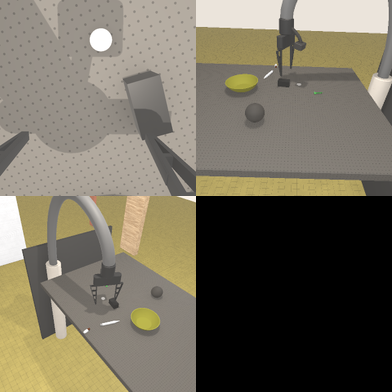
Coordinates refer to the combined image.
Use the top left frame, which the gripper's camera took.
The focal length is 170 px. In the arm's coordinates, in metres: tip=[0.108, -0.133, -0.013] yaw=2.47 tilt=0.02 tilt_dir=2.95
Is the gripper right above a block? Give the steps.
Block: pixel (148, 104)
Going straight down, the gripper lands at: (90, 116)
Gap right in the image ≈ 0.047 m
Gap up in the image ≈ 0.021 m
Image right, in the arm's axes = (cos(yaw), sin(yaw)) = (cos(2.47), sin(2.47)) = (-0.783, 0.622)
Image up, in the arm's axes = (-sin(yaw), cos(yaw)) = (-0.622, -0.783)
Move = gap right × image right + gap up × image up = 0.047 × (-0.783, 0.622) + 0.021 × (-0.622, -0.783) = (-0.050, 0.013) m
Target = tip + move = (0.108, -0.133) + (-0.050, 0.013) = (0.058, -0.120) m
Length of the move = √((-0.050)² + 0.013²) = 0.052 m
Lined up (within 0.02 m)? 0.052 ≥ 0.02, so no
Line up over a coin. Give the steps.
Coin: pixel (100, 40)
Going straight down, the gripper lands at: (90, 116)
Gap right in the image ≈ 0.009 m
Gap up in the image ≈ 0.070 m
Image right, in the arm's axes = (cos(yaw), sin(yaw)) = (cos(2.47), sin(2.47)) = (-0.783, 0.622)
Image up, in the arm's axes = (-sin(yaw), cos(yaw)) = (-0.622, -0.783)
Move = gap right × image right + gap up × image up = 0.009 × (-0.783, 0.622) + 0.070 × (-0.622, -0.783) = (-0.051, -0.049) m
Target = tip + move = (0.108, -0.133) + (-0.051, -0.049) = (0.057, -0.182) m
Length of the move = √((-0.051)² + (-0.049)²) = 0.071 m
Lined up to begin with (within 0.02 m)? 0.071 ≥ 0.02, so no
